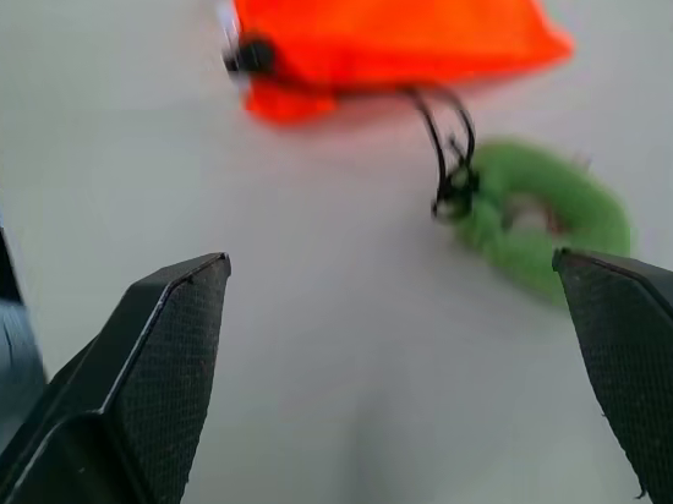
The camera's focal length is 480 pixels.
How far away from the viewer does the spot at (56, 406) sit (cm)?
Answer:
It's roughly 5.7 cm from the lens.
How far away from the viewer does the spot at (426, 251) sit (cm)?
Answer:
It's roughly 18.3 cm from the lens.
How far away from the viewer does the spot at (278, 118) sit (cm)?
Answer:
It's roughly 22.0 cm from the lens.
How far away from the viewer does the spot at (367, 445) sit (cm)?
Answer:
It's roughly 13.7 cm from the lens.
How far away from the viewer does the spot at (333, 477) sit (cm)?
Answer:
It's roughly 13.1 cm from the lens.
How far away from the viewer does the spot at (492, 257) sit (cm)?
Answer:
It's roughly 18.0 cm from the lens.
